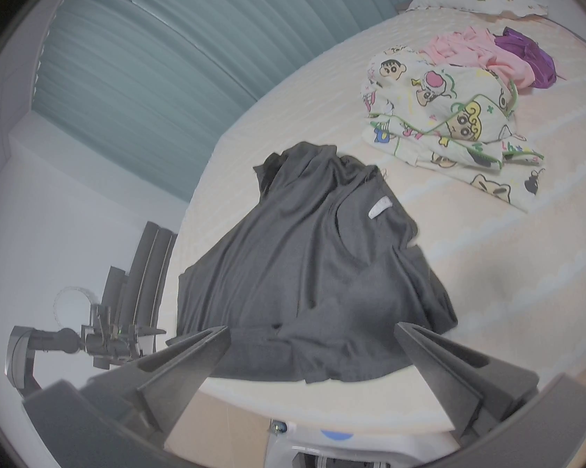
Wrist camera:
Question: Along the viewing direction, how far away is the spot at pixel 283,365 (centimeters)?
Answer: Roughly 19.4 centimeters

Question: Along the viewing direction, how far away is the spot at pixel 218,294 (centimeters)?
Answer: Roughly 35.4 centimeters

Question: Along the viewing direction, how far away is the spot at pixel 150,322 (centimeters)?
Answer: Roughly 144.0 centimeters

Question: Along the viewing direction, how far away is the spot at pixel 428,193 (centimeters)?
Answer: Roughly 17.5 centimeters

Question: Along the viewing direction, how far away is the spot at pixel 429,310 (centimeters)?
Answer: Roughly 12.1 centimeters

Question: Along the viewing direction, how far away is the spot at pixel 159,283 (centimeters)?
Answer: Roughly 167.0 centimeters

